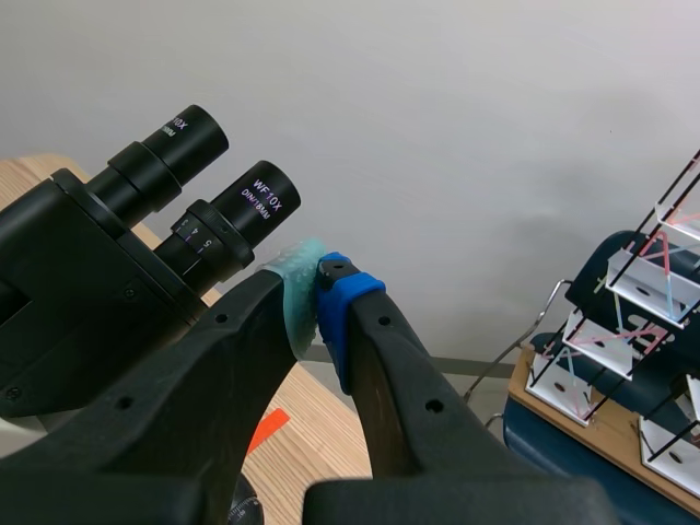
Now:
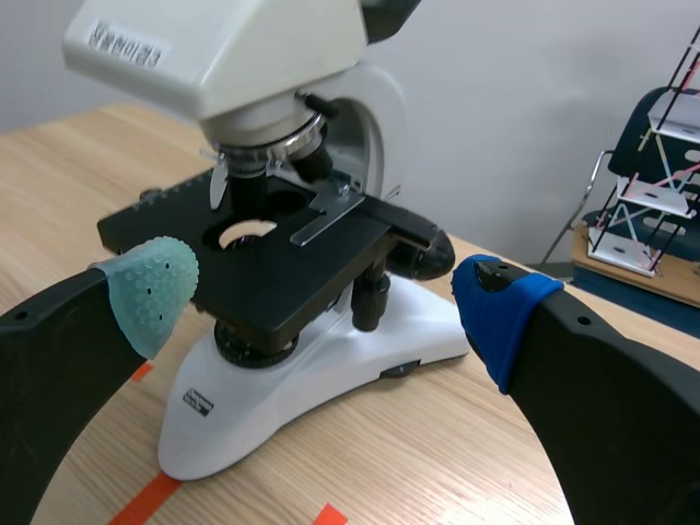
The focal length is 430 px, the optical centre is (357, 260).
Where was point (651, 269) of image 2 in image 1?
[586, 418]
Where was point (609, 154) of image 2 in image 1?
[568, 284]
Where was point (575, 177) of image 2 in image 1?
[535, 292]
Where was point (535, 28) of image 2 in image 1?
[514, 144]
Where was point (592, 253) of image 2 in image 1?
[530, 387]
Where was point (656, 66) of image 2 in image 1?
[630, 203]
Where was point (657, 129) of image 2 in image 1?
[610, 285]
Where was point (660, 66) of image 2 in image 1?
[633, 204]
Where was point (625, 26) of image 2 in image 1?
[603, 160]
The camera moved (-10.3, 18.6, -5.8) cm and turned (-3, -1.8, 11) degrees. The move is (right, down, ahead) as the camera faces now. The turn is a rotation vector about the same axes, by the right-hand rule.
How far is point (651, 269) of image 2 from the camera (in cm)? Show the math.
Same point in image 1: (586, 418)
Lens distortion: small
With the camera's turn undone = (586, 418) rotated by (3, 1.8, -11) degrees = (624, 348)
Disparity in y = 348 - 269 = 79 px
Pixels from centre = 348 - 260 = 88 px
Depth = (focal length * move down - pixels from centre * move ahead) / disparity = (430 * 18.6 - 88 * (-5.8)) / 79 = (7998 - (-510.4)) / 79 = 8508.4 / 79 = 107.7 cm
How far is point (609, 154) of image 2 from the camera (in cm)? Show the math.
Same point in image 1: (568, 284)
Lens distortion: small
With the camera's turn undone = (568, 284) rotated by (3, 1.8, -11) degrees = (584, 219)
Disparity in y = 219 - 154 = 65 px
Pixels from centre = 219 - 260 = -41 px
Depth = (focal length * move down - pixels from centre * move ahead) / disparity = (430 * 18.6 - (-41) * (-5.8)) / 65 = (7998 - 237.8) / 65 = 7760.2 / 65 = 119.4 cm
